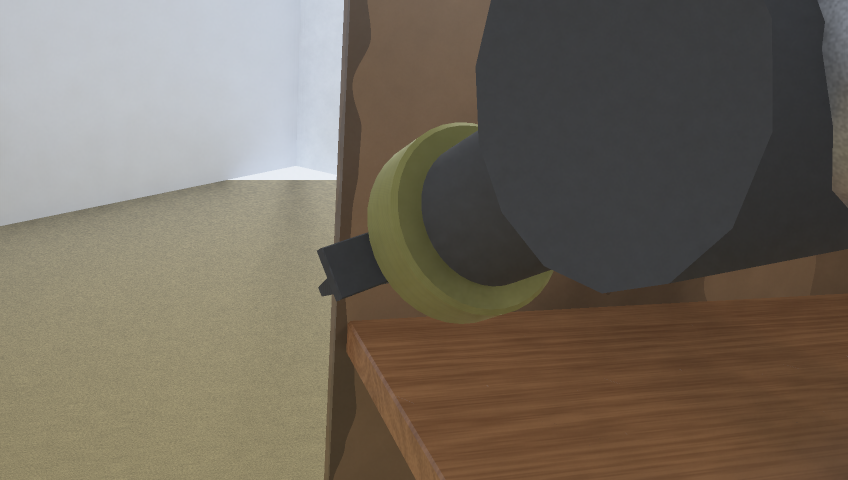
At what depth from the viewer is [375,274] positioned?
357 mm

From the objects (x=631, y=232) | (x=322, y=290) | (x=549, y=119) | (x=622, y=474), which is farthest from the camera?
(x=622, y=474)

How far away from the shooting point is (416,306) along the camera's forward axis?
0.357m

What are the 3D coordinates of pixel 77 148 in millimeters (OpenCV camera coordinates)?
(-1491, -394, 3739)

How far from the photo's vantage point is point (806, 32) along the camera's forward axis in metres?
0.180

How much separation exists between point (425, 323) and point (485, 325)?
0.168 feet

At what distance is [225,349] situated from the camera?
2544 mm

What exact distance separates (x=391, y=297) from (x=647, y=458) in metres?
0.265

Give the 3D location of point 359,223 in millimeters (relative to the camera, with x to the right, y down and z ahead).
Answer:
(-52, -13, 702)

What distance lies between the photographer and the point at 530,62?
0.771 feet

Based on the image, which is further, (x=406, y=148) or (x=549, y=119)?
(x=406, y=148)

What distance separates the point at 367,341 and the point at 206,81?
3825 mm

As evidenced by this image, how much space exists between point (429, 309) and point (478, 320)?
0.023m

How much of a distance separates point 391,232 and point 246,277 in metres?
2.874

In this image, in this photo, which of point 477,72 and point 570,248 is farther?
point 477,72

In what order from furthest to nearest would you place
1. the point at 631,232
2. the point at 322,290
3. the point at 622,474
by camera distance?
the point at 622,474 → the point at 322,290 → the point at 631,232

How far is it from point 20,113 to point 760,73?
3742 mm

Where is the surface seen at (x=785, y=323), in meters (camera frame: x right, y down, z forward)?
(0.329, 0.076, 0.792)

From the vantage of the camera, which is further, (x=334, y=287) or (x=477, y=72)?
(x=334, y=287)

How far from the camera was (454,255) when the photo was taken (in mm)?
333

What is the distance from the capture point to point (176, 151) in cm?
420.6

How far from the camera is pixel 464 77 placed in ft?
2.271

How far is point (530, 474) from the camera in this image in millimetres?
517
